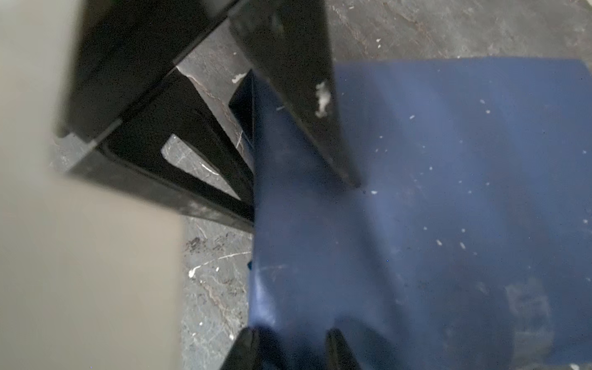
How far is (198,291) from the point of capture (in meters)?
0.167

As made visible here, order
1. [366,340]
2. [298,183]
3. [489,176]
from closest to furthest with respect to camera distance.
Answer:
[366,340]
[298,183]
[489,176]

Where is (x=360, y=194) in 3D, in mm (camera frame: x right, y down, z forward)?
(28, 4, 124)

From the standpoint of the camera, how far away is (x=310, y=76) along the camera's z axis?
0.230 ft

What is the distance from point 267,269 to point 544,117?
0.175 m

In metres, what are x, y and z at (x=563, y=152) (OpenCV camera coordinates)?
(0.146, -0.017, 0.154)

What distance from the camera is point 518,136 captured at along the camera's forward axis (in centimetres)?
15.3

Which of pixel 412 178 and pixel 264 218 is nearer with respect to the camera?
pixel 264 218

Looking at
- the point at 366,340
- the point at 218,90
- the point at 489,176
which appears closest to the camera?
the point at 366,340

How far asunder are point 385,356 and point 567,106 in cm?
17.7

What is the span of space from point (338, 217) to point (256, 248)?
0.117 ft

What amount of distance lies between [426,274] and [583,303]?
0.076 metres

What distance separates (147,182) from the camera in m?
0.088

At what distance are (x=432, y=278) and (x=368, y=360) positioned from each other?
0.041 m

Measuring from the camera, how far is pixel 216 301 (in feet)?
0.548

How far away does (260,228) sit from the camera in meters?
0.108

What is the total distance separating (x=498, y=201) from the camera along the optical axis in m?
0.137

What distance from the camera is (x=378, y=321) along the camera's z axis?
101 millimetres

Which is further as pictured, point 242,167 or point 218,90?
point 218,90

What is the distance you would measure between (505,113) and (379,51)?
0.123 m

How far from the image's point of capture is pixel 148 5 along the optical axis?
55 mm

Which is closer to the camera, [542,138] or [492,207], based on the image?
[492,207]

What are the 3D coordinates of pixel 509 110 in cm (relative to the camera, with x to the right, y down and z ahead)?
(12.0, -3.9, 15.7)
